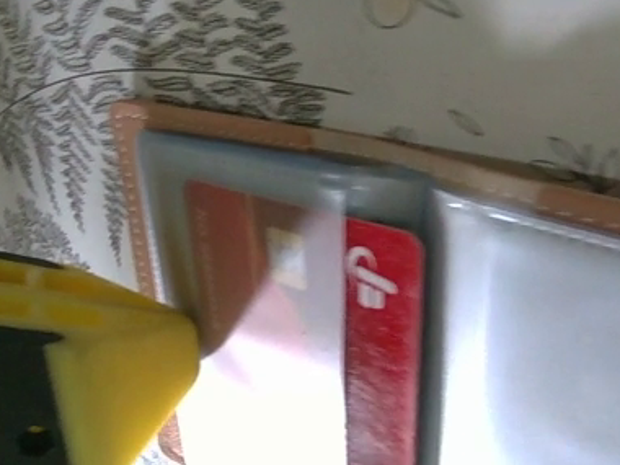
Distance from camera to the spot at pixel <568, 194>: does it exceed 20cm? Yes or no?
No.

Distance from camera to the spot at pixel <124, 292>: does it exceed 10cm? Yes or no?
Yes.

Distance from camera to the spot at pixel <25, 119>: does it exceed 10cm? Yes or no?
Yes.

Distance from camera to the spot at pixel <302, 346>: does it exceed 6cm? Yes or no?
Yes.

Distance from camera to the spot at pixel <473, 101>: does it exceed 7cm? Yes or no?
Yes.

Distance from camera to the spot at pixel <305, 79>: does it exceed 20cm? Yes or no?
No.

